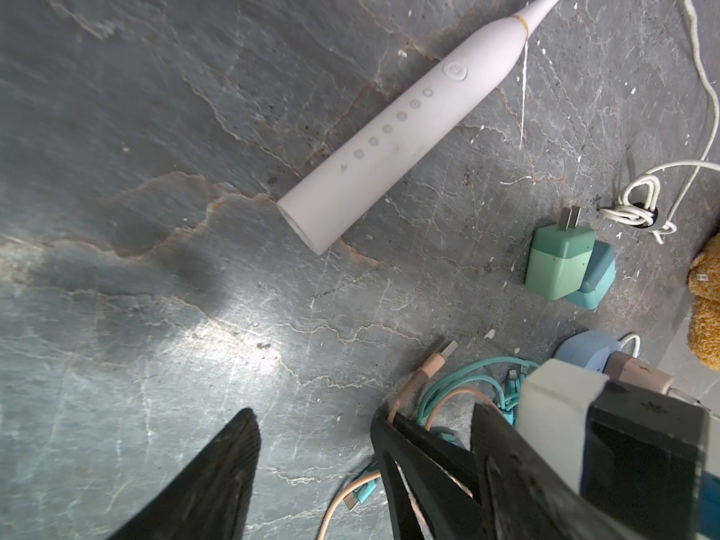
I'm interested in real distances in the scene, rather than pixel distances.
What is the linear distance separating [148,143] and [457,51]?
0.404ft

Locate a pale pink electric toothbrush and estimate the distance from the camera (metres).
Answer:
(402, 135), 0.114 metres

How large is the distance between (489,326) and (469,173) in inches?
4.58

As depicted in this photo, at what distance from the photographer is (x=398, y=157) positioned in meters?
0.12

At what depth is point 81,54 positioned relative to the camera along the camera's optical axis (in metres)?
0.08

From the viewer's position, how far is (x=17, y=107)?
80 mm

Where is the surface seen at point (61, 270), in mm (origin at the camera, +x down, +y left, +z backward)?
(0, 92, -95)

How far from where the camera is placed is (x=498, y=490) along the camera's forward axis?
0.08 metres

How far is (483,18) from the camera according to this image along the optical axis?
0.14m

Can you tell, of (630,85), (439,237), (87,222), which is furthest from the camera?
(630,85)

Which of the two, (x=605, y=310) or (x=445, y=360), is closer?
(x=445, y=360)

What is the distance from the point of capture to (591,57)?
0.634 ft

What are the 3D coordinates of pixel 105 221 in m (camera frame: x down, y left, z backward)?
(-0.015, 0.080, -0.097)

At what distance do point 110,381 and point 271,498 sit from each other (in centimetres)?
10.6

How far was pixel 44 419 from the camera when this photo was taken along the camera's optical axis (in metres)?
0.11

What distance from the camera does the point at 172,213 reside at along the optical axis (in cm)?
10.5

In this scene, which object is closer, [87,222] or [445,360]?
[87,222]

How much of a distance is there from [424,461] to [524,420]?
0.07 metres
